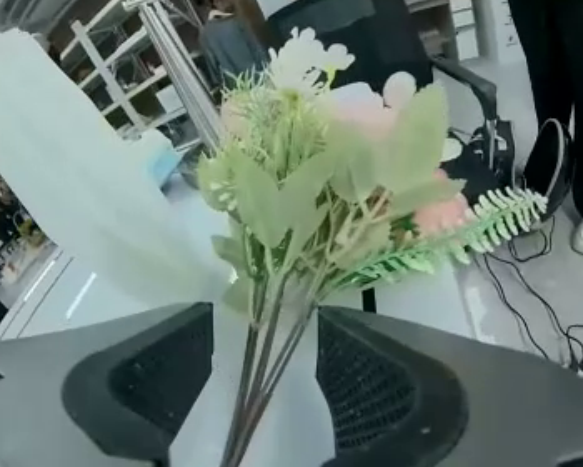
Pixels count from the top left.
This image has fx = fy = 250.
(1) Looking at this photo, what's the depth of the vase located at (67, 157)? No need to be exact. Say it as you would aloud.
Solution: Four inches.
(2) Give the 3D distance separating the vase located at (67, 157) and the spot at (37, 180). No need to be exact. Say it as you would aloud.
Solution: One inch.
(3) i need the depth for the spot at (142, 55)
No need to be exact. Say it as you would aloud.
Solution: Eighty-four inches.
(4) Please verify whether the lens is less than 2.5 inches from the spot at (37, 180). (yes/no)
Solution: No.
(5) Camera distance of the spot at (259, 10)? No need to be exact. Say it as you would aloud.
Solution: Seventy inches.
